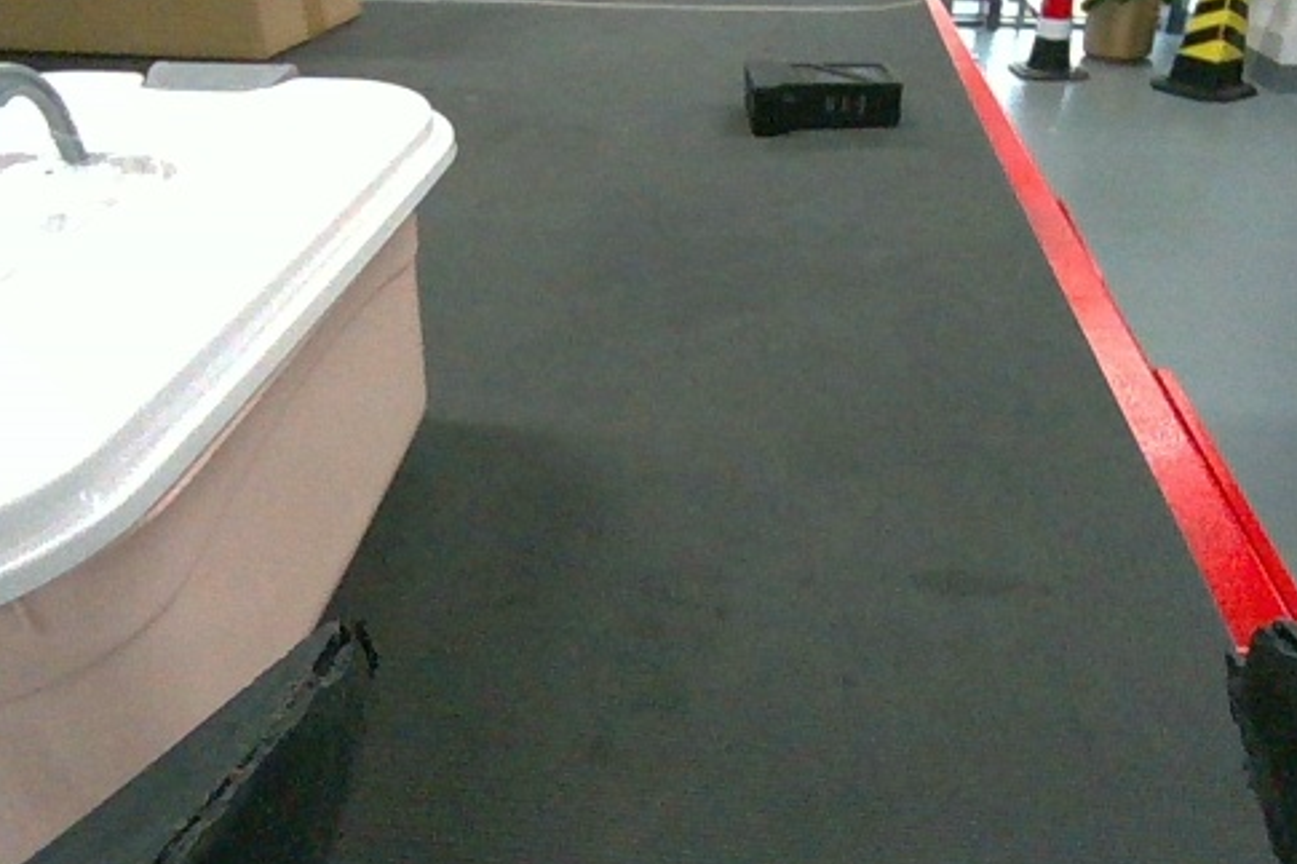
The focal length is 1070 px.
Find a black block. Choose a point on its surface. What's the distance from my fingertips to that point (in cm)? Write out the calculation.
Where the fingertips would meet: at (795, 655), depth ≈ 10.1 cm
Black block: at (822, 97), depth ≈ 95.9 cm
Ahead = object depth - fingertip depth = 95.9 - 10.1 = 85.8 cm
Right of the fingertips ≈ 10.0 cm
Down from the fingertips ≈ -30.6 cm
Straight-line distance = √(ahead² + right² + down²) = √(85.8² + 10.0² + (-30.6)²) = 91.6 cm
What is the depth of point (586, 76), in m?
1.132
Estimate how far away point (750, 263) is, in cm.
71.9
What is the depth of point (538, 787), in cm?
35.2
